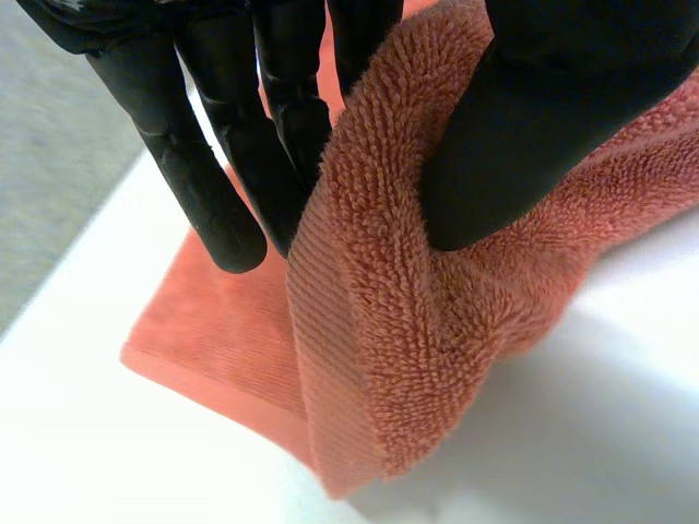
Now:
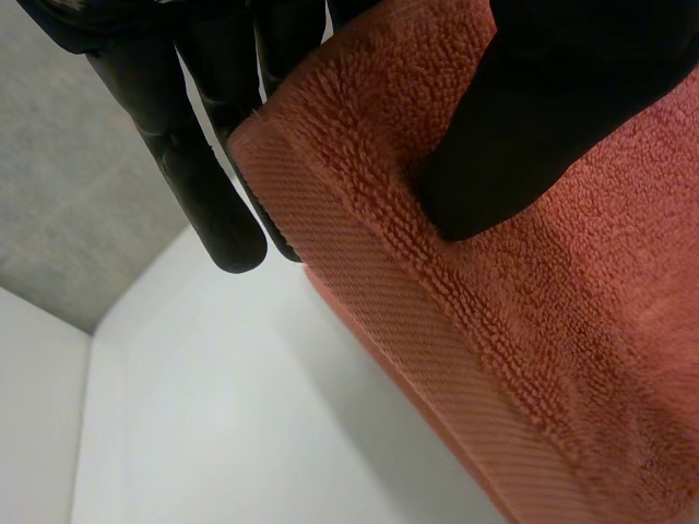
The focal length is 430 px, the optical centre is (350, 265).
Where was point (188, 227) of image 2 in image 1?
[42, 286]
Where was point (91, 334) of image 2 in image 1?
out of view
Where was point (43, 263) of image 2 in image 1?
out of view
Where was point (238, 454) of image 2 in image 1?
out of view
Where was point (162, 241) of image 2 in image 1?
[12, 307]
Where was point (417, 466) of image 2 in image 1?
out of view
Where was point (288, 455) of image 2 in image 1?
out of view
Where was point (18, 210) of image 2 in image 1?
out of view
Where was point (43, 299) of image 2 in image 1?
out of view
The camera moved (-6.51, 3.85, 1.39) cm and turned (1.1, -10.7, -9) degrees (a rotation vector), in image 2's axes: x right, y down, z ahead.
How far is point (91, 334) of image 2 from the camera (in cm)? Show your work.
Same point in image 1: out of view, so can't triangulate
Depth ≈ 58.5 cm
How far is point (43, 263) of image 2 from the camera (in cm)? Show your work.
Same point in image 1: out of view, so can't triangulate
Depth ≈ 55.2 cm
